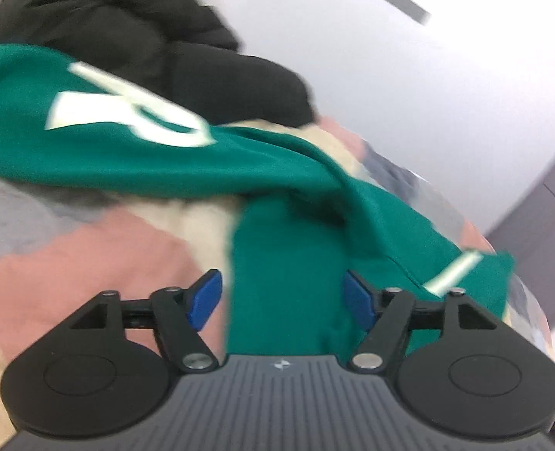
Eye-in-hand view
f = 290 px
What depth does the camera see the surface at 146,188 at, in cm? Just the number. 24.9
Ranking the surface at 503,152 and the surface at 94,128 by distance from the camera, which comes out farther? surface at 503,152
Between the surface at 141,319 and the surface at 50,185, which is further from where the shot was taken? surface at 50,185
